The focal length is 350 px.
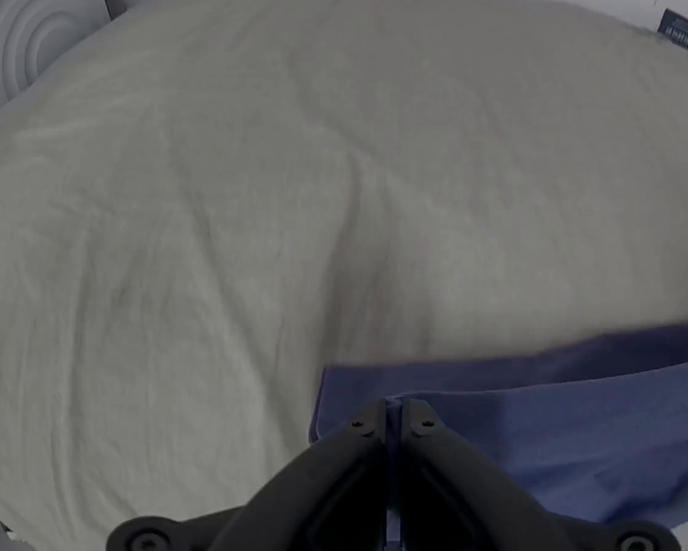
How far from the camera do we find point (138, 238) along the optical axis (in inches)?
10.68

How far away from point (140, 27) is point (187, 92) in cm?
44.4

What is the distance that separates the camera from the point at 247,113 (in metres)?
0.34

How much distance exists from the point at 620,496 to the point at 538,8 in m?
0.95

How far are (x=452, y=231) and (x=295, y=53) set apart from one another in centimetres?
34.9

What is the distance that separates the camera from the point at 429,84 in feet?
1.19

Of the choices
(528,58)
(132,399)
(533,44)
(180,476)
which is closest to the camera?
(180,476)

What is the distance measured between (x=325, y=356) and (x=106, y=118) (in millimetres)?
429

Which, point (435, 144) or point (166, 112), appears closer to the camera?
point (435, 144)

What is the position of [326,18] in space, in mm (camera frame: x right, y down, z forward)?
(-45, -440, 496)

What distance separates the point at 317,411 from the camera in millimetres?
200

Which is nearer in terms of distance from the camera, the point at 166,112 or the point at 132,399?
the point at 132,399

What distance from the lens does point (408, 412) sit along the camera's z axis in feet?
0.32

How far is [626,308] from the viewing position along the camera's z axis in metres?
0.22

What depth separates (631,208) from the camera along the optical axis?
0.865ft

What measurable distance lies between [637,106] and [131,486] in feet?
2.38

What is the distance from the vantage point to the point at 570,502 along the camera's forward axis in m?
0.15

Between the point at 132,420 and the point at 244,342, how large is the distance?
99 millimetres

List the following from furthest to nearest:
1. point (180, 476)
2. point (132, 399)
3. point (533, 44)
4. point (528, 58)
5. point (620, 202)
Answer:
1. point (533, 44)
2. point (528, 58)
3. point (620, 202)
4. point (132, 399)
5. point (180, 476)

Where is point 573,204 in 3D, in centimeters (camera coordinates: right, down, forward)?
(20.9, -6.4, 26.8)

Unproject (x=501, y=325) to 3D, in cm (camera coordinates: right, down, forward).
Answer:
(10.6, 3.6, 22.0)

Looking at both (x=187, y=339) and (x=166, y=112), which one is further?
(x=166, y=112)

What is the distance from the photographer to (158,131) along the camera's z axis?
343 millimetres
